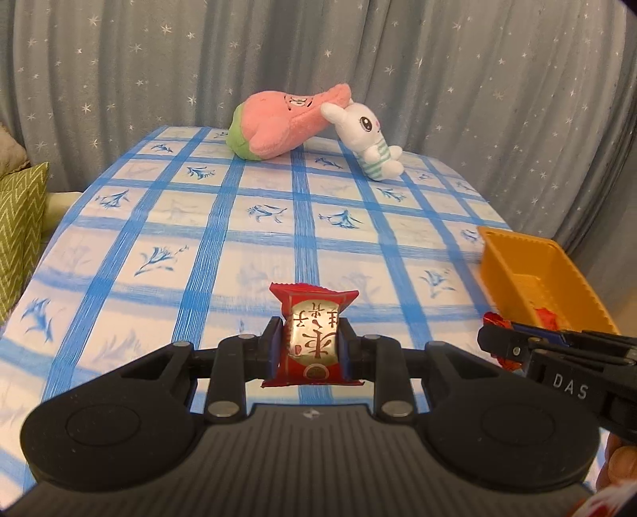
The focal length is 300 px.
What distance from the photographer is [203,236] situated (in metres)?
0.357

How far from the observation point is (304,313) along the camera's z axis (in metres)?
0.140

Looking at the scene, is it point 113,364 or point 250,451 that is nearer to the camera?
point 250,451

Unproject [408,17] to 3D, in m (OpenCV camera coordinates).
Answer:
(0.248, -0.593, 0.547)

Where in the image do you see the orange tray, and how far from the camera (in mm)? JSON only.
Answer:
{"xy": [518, 255], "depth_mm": 394}

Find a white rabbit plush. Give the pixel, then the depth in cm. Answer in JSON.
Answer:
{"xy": [366, 139], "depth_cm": 49.6}

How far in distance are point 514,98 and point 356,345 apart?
0.969 m

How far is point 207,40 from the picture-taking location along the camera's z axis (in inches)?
22.17

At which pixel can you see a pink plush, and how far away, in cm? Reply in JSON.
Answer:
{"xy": [287, 123], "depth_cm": 48.7}

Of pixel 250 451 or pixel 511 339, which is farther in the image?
pixel 511 339

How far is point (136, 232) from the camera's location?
338 mm

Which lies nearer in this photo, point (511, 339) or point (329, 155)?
point (511, 339)

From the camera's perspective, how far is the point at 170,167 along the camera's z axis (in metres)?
0.479

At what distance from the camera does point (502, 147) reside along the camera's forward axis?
76.7 centimetres

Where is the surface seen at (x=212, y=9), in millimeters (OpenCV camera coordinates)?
(-238, -586, 512)

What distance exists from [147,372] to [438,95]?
90.7 cm

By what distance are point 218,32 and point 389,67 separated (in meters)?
0.441

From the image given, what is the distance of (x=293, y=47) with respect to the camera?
0.655 metres

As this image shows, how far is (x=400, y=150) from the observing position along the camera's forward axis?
573 mm

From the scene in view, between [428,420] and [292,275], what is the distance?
0.934ft
